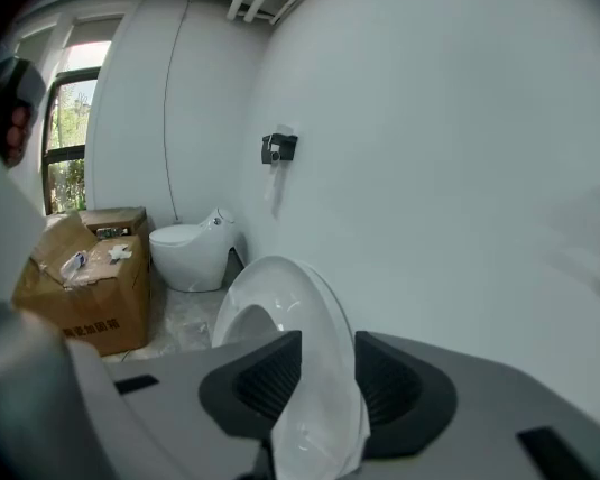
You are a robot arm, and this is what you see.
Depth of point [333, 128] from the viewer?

Looks like 50.9 centimetres.

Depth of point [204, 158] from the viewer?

Looks like 140.9 centimetres.

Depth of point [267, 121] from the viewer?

Looks like 97.1 centimetres.

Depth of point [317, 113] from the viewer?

Looks like 57.0 centimetres.

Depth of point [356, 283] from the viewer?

Looks like 45.9 centimetres.

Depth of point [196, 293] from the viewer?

Looks like 121.4 centimetres.

